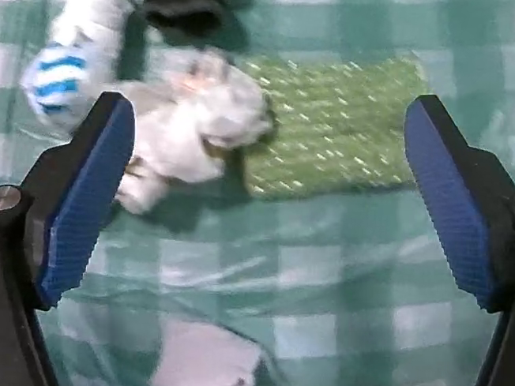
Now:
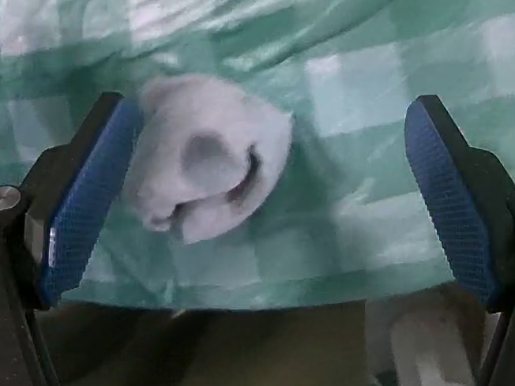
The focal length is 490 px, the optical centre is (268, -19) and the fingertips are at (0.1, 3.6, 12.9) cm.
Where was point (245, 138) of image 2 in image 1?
[229, 356]
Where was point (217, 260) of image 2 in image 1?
out of view
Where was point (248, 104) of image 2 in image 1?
[234, 337]
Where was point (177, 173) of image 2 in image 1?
[184, 374]
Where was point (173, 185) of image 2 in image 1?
[181, 382]
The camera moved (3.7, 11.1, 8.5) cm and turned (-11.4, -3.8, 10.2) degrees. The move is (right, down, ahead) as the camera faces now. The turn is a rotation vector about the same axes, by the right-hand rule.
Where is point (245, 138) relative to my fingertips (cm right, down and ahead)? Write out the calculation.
Same point in image 1: (229, 356)
Lens distortion: too large to triangulate
Estimated depth ≈ 14.8 cm
Right of the camera ≈ -0.7 cm
Down from the camera ≈ 4.9 cm
Offset = (right, down, depth) - fingertips = (-0.7, 4.9, 14.8) - (0.1, 3.6, 12.9) = (-0.8, 1.3, 1.9) cm
Is that point where the fingertips would close? maybe
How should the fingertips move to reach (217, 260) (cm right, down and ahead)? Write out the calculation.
Same point in image 1: out of view, so can't triangulate
Estimated depth ≈ 17.7 cm
Right of the camera ≈ -2.1 cm
Down from the camera ≈ 11.5 cm
Offset = (right, down, depth) - fingertips = (-2.1, 11.5, 17.7) - (0.1, 3.6, 12.9) = (-2.2, 7.9, 4.8) cm
Is that point where the fingertips would close? no
